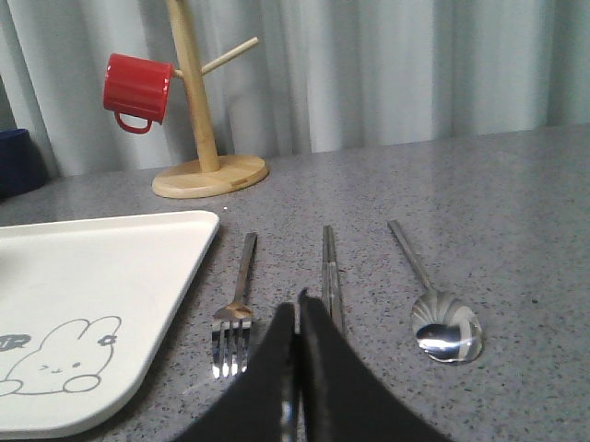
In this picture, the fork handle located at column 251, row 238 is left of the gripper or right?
left
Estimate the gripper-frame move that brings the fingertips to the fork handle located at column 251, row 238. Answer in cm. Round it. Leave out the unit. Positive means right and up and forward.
-4, -10, 27
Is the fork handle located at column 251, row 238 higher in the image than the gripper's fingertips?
yes
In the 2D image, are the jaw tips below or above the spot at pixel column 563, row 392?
above
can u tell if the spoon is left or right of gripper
right
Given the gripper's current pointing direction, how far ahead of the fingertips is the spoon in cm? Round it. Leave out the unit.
12
